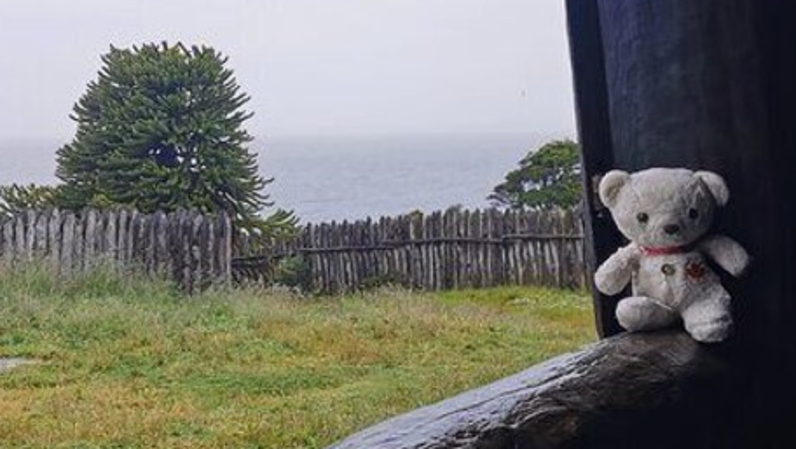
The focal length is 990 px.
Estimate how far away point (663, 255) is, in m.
0.766
